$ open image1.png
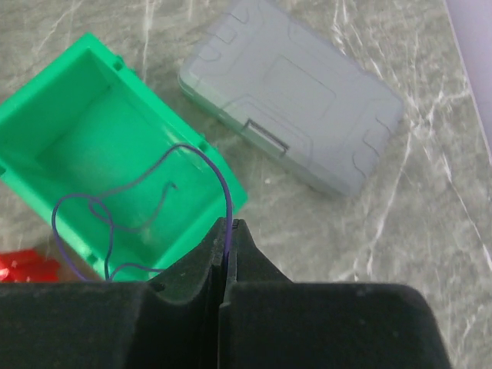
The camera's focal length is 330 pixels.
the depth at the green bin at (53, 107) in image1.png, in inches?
10.5
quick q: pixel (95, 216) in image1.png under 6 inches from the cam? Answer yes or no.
no
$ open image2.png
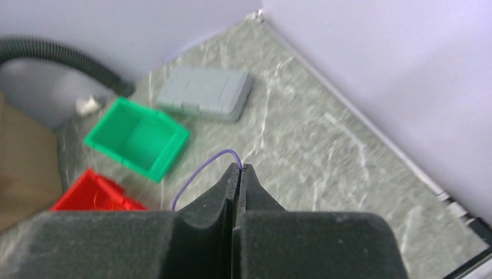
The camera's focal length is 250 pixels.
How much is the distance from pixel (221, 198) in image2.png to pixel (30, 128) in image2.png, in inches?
26.7
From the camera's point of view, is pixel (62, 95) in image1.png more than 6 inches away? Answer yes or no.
yes
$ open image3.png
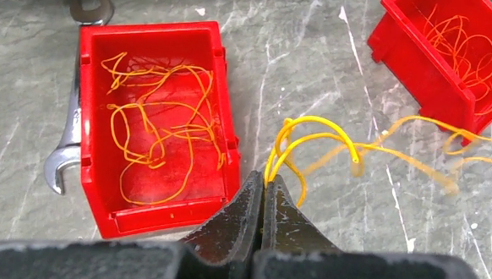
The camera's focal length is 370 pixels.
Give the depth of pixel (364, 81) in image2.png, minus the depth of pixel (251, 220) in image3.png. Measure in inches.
14.7
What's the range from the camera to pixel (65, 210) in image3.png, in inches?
14.1
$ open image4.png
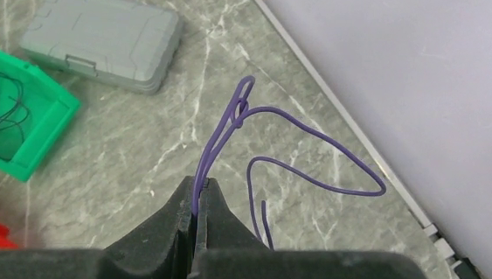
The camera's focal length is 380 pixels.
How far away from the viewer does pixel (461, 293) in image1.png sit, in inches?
14.2
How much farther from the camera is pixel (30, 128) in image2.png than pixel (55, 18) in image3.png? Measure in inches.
5.6
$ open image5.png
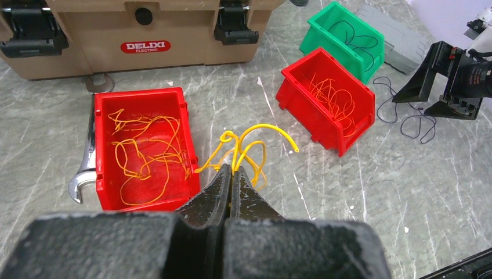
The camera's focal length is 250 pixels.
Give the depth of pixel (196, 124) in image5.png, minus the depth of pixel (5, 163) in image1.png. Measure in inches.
8.4
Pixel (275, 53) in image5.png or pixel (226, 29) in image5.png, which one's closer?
pixel (226, 29) in image5.png
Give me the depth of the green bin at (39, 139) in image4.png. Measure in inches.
17.1
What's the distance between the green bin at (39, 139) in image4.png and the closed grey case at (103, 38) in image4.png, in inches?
6.0
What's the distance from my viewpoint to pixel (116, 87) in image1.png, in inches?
11.7
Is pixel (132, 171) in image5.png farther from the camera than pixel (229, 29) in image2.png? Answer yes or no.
no
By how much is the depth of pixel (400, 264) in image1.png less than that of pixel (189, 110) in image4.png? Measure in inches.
5.9
